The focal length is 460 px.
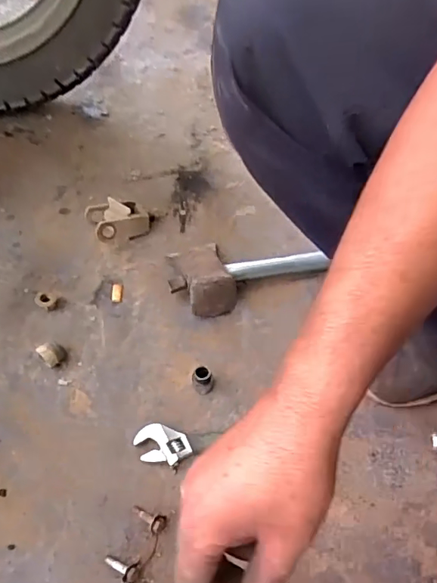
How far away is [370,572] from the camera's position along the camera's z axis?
0.408 metres

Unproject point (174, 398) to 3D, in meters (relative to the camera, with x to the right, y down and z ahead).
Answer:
(-0.050, 0.138, 0.549)

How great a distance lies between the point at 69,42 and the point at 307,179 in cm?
58.2

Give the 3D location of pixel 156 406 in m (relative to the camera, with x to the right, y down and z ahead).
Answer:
(-0.071, 0.146, 0.542)

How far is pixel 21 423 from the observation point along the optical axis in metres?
0.530

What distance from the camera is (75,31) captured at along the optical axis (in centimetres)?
83.1

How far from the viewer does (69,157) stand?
0.834 metres

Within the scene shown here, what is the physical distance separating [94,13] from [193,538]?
0.782 metres

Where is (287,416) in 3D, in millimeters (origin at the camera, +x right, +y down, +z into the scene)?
(37, 67, 225)

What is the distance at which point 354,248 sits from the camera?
0.257 m

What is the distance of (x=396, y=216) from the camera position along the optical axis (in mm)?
252

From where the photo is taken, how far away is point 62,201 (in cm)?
78.3

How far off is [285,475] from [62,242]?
0.587 metres

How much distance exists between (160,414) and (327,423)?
1.145 feet

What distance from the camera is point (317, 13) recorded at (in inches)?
14.11

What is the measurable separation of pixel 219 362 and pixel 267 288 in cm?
13.6

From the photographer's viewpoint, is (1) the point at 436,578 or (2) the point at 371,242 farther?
(1) the point at 436,578

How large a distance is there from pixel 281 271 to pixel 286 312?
59mm

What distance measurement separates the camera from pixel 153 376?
570 millimetres
